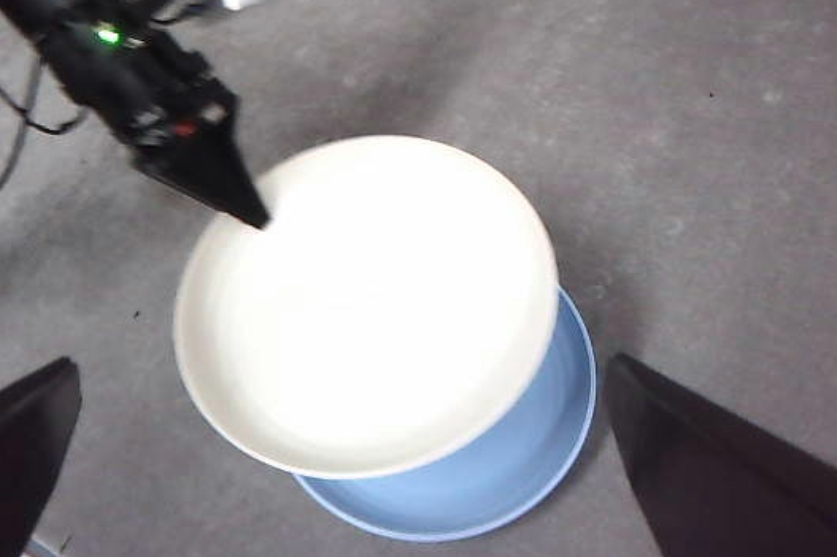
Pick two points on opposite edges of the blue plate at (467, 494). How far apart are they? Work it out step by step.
Real size: about 16.2 cm
Opposite edges: (360, 528), (595, 366)
Size in pixels = sqrt((595 - 360)^2 + (528 - 366)^2) = 285 px
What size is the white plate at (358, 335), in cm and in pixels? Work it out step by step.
Real size: about 18.9 cm
Opposite edges: (226, 435), (509, 182)
Size in pixels = sqrt((509 - 226)^2 + (435 - 182)^2) = 380 px
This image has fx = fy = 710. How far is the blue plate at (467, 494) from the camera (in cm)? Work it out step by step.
Depth = focal length * real size / size in pixels = 710 * 16.2 / 285 = 40.4 cm
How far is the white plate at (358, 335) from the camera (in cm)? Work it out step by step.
Depth = focal length * real size / size in pixels = 710 * 18.9 / 380 = 35.3 cm
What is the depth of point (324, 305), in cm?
38.8
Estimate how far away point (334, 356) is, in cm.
37.3
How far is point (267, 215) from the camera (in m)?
0.41
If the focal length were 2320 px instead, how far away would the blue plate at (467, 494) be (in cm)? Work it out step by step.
Depth = focal length * real size / size in pixels = 2320 * 16.2 / 285 = 131.9 cm
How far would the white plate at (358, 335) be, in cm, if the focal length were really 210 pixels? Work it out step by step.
Depth = focal length * real size / size in pixels = 210 * 18.9 / 380 = 10.4 cm
